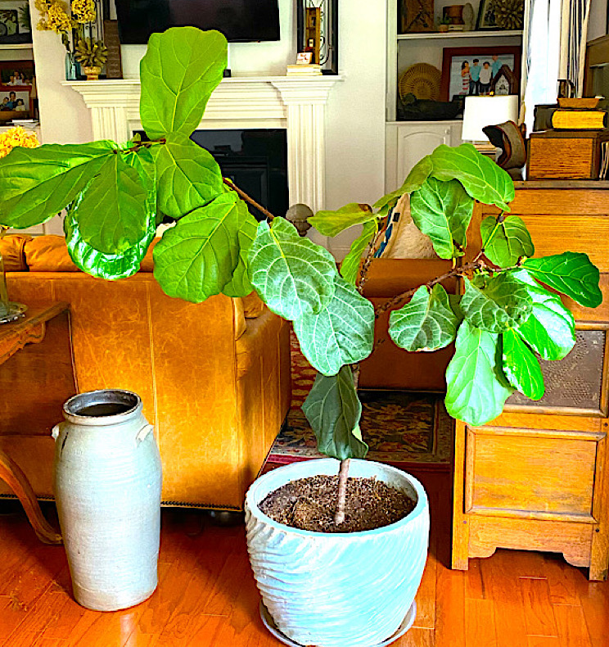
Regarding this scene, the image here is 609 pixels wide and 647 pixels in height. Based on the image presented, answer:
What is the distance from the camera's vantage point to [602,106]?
3.03 meters

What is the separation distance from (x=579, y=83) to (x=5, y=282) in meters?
2.29

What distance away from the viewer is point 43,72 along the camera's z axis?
581 cm

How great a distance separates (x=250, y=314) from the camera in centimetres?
259

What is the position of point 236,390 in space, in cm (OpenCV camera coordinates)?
(-20, 19, 229)

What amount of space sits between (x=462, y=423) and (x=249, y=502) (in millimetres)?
606

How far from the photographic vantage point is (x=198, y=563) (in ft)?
7.37

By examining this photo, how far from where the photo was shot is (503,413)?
82.5 inches

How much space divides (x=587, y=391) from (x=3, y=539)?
5.66 feet

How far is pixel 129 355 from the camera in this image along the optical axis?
2.31 meters

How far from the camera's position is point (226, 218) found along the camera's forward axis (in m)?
1.34

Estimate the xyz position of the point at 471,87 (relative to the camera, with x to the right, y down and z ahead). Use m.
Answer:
(1.19, -1.69, 5.74)

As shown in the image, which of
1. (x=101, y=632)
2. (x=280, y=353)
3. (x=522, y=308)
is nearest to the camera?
(x=522, y=308)

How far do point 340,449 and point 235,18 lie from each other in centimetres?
445

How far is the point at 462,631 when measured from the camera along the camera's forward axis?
6.36 ft

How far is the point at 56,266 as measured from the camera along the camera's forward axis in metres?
2.35

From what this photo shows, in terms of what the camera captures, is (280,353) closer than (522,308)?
No

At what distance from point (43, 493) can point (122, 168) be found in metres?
1.57

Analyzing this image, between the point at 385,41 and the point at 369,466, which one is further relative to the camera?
the point at 385,41

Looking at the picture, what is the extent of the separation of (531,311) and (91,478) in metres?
1.09

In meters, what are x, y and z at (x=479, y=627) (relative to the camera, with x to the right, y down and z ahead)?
(0.43, 0.74, 1.96)

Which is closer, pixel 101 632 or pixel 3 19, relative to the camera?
pixel 101 632

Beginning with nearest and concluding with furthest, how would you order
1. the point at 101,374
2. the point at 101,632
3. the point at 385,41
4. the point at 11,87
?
the point at 101,632 → the point at 101,374 → the point at 385,41 → the point at 11,87
